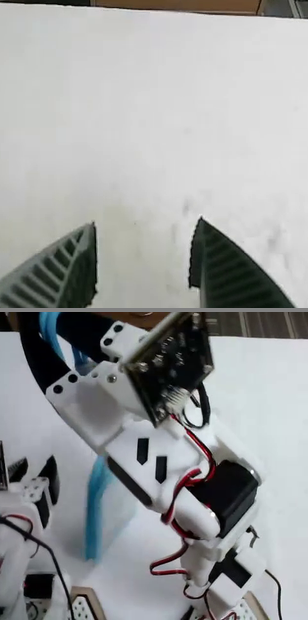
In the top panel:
Question: quick q: the surface at column 273, row 222 under 18 cm from the cam?
A: No
B: Yes
Answer: A: No

Question: Under 20 cm from the camera, the surface at column 50, row 220?
A: No
B: Yes
Answer: A: No

Question: Determine whether the surface at column 144, row 95 is positioned farther from the camera than the surface at column 28, row 173.
A: Yes
B: No
Answer: A: Yes

